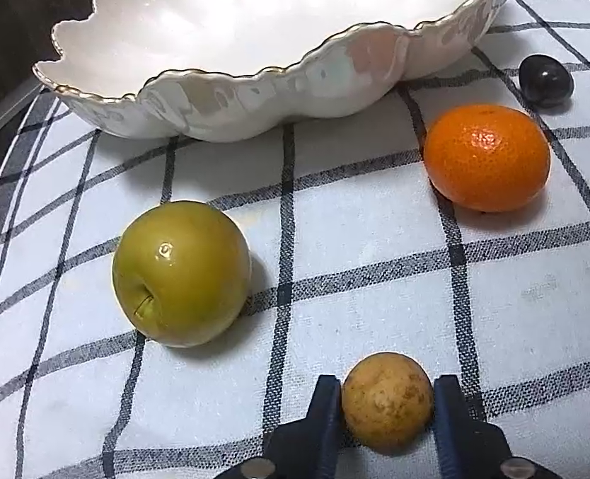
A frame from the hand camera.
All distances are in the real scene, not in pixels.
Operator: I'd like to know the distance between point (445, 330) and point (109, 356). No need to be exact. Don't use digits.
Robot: Thirteen centimetres
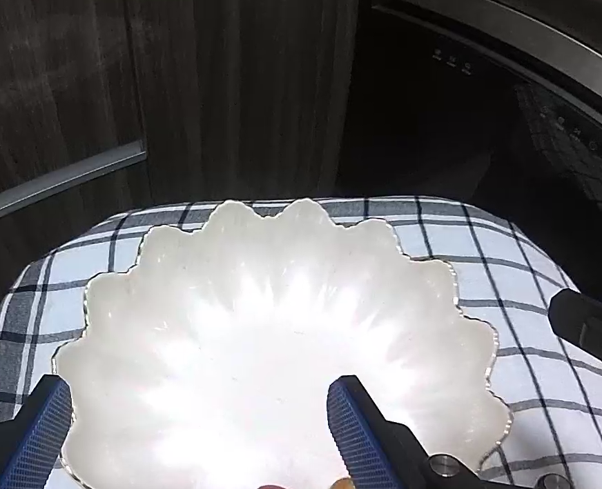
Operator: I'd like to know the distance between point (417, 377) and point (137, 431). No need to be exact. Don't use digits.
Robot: Twenty centimetres
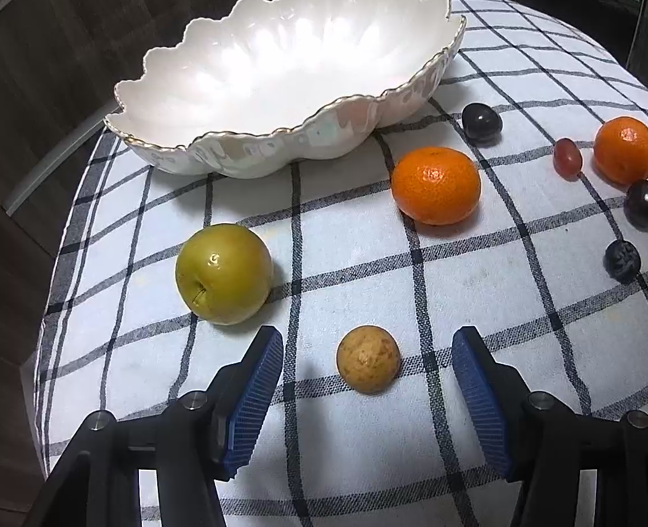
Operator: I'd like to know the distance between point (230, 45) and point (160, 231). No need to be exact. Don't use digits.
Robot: Twenty-two centimetres
